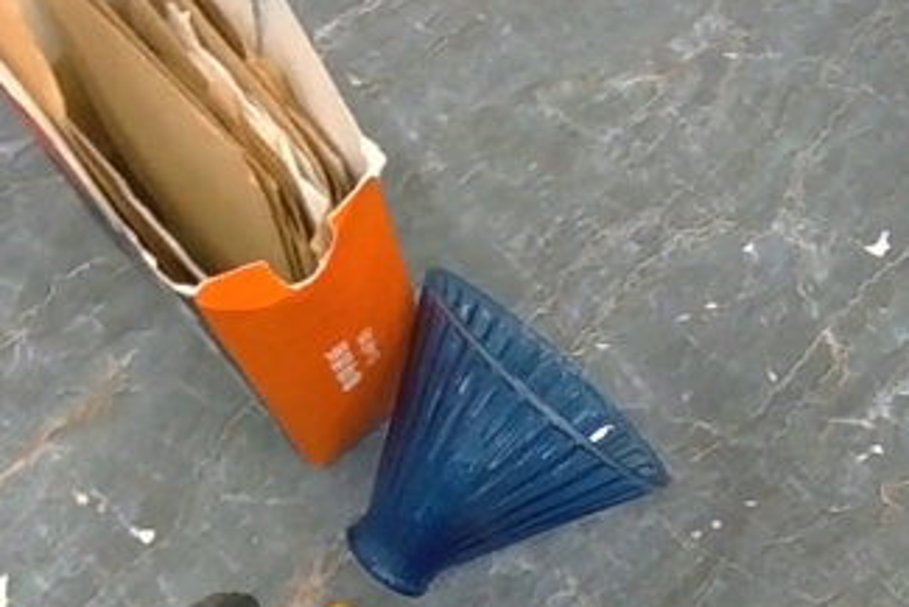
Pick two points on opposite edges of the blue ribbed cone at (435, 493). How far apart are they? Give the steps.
Actual size ≈ 9.4 cm
Edges: (364, 568), (567, 356)
Size in pixels = √((567 − 364)² + (568 − 356)²) = 294 px
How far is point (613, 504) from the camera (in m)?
0.362
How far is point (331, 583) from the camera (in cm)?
38.7
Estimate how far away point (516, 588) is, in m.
0.389
